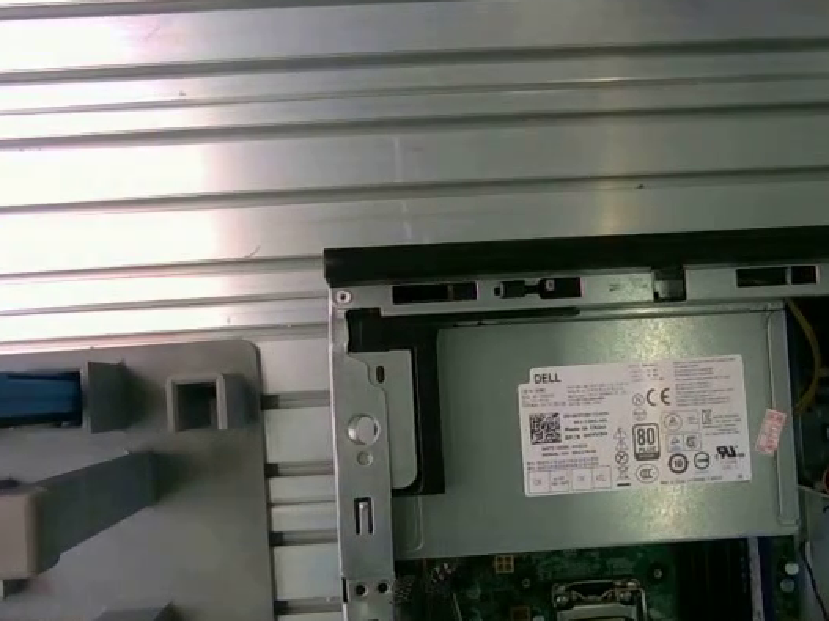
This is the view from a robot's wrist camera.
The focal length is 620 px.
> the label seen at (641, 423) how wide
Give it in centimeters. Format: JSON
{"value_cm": 4.1}
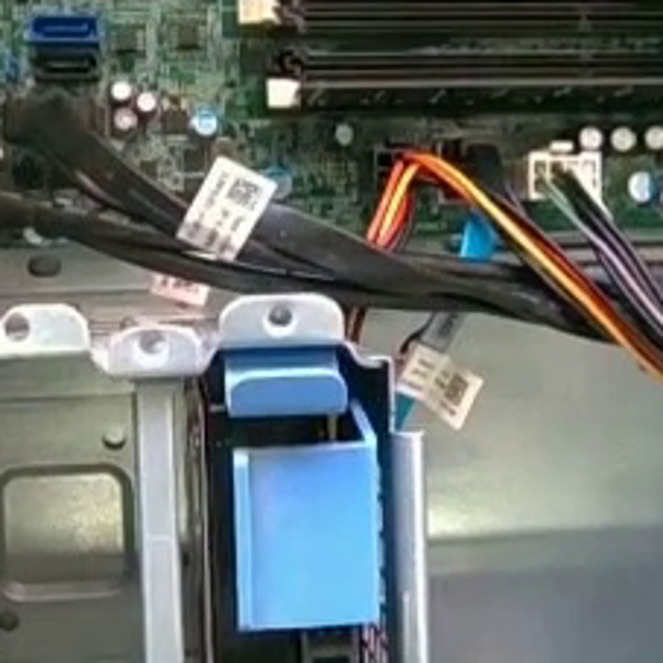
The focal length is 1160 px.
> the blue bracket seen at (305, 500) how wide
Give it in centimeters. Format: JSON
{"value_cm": 2.1}
